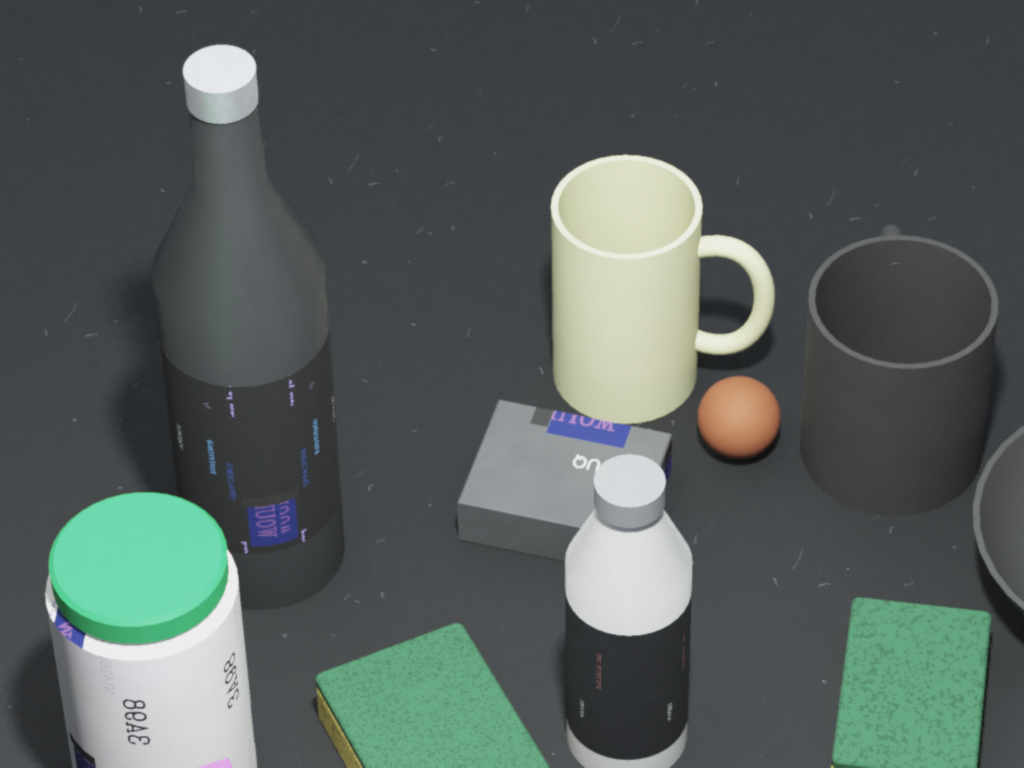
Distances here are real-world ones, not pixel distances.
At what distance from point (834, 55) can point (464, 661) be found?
0.486 metres

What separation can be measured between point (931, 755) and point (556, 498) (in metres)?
0.224

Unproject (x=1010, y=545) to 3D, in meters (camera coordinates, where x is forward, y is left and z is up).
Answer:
(1.742, -0.231, -0.075)

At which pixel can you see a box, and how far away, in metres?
(544,476), 1.768 metres

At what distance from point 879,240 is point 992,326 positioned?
7.5 cm

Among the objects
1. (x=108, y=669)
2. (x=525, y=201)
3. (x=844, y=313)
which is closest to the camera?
(x=108, y=669)

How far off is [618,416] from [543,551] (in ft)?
0.310

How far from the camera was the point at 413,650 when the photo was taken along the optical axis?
1.693 meters

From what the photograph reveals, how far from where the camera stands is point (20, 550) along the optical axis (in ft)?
5.832

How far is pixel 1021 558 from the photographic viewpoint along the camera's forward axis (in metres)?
1.745

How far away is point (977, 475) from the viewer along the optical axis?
1.802 m

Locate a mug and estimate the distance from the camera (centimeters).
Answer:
(637, 299), 176.8 centimeters

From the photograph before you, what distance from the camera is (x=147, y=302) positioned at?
1.892 meters

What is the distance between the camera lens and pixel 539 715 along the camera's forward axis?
1.703 metres

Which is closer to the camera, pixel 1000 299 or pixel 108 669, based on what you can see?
pixel 108 669

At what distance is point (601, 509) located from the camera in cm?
157.4

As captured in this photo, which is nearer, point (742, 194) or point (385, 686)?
point (385, 686)

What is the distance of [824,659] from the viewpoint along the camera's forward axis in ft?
5.656

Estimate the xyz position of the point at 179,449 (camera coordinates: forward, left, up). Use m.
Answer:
(1.696, 0.150, -0.030)
